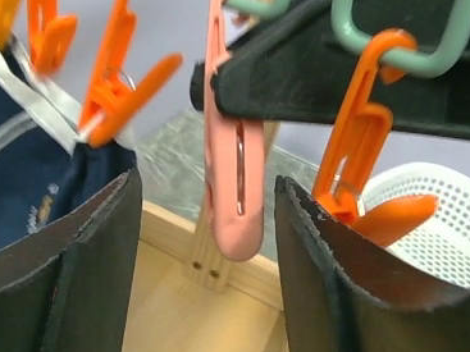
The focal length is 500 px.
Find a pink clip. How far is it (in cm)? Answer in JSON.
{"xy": [233, 142], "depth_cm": 13.9}
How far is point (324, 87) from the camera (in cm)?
13.8
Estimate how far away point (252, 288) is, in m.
0.531
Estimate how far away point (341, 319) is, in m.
0.064
